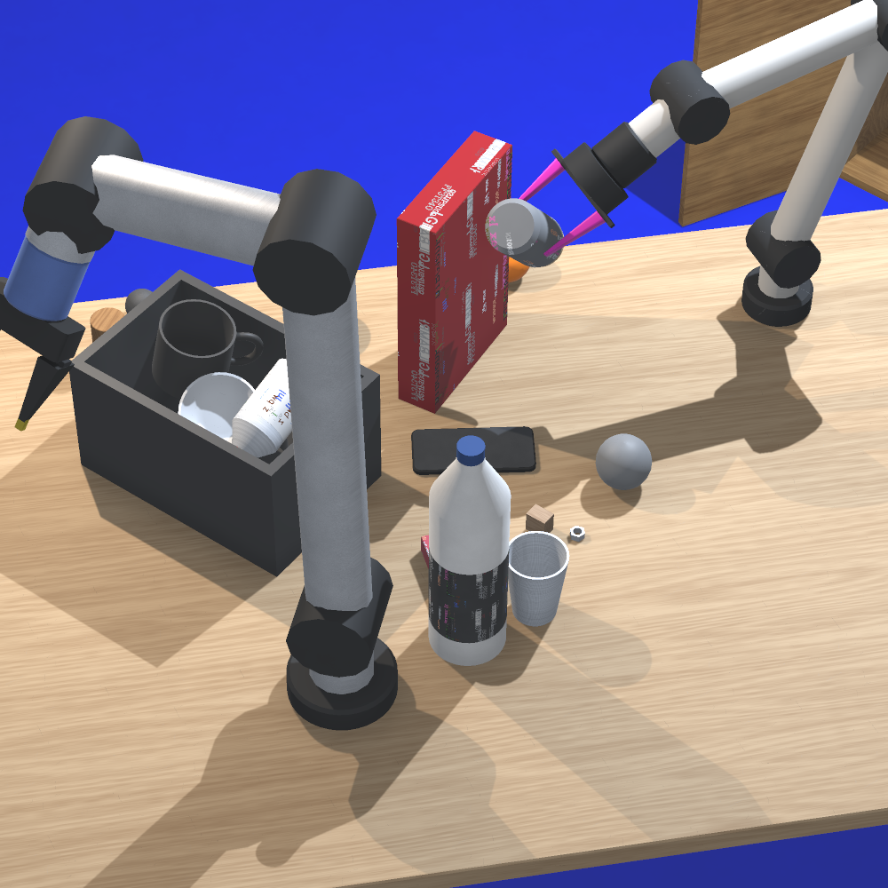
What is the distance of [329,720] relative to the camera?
118.98 inches

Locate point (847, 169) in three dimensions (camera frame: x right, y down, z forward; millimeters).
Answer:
(723, -492, 4952)

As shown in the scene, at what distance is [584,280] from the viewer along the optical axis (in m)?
3.545

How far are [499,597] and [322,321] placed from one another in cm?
53.5

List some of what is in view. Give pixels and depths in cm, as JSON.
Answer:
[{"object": "block", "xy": [539, 519], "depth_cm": 322.0}, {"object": "mug", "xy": [196, 344], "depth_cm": 328.2}]

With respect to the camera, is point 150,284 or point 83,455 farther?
point 150,284

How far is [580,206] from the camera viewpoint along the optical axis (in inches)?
193.05

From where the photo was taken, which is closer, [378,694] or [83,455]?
[378,694]

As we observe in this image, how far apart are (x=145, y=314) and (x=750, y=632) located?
800 millimetres

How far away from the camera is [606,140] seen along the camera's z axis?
319.6cm

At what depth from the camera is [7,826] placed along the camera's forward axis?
2.946 metres

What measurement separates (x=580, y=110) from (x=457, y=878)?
7.979 ft

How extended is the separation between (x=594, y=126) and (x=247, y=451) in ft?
6.806

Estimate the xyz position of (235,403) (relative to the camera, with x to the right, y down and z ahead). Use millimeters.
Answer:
(-242, -47, 3215)

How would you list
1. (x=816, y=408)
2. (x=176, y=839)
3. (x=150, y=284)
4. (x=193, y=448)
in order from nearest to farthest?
(x=176, y=839) → (x=193, y=448) → (x=816, y=408) → (x=150, y=284)

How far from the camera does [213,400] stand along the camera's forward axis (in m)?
3.214

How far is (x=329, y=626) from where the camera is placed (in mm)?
2923

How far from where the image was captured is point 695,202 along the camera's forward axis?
190.44 inches
